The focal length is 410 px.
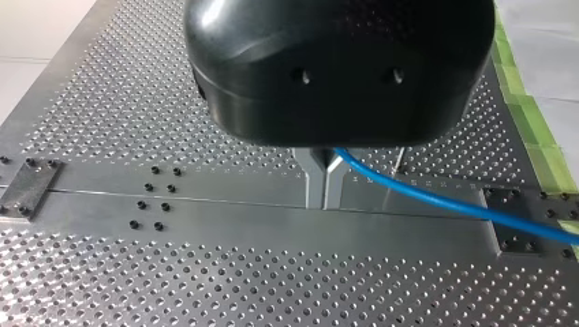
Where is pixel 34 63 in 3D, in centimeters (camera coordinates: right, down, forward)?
(-114.6, -50.1, 183.7)

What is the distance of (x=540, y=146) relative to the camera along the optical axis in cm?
62.5

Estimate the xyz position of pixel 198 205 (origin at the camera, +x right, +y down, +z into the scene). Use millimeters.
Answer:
(-124, 37, 539)

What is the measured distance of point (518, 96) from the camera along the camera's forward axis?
27.67 inches

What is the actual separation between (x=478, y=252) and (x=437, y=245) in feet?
0.16

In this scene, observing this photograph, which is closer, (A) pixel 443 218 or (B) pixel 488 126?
(A) pixel 443 218

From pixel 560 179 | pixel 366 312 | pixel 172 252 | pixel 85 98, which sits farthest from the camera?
pixel 85 98

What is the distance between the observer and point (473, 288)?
0.47m

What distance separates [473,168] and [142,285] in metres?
0.46

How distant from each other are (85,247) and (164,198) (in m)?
0.11

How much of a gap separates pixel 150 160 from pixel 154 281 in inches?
7.54

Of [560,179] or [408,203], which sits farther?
[560,179]

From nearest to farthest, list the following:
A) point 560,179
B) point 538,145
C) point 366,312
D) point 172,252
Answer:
point 366,312, point 172,252, point 560,179, point 538,145

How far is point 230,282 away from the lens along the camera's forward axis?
18.63 inches

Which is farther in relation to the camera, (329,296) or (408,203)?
(408,203)

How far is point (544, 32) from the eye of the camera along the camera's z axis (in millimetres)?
858

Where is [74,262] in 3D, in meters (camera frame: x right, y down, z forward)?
(-0.254, 0.099, 0.481)

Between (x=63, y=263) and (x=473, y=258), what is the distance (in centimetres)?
48.0

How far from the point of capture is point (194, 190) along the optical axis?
1.819 feet

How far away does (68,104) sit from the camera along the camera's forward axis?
0.66m

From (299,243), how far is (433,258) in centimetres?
16.1

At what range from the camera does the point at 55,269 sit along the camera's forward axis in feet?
1.56

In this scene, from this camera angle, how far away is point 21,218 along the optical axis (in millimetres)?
513
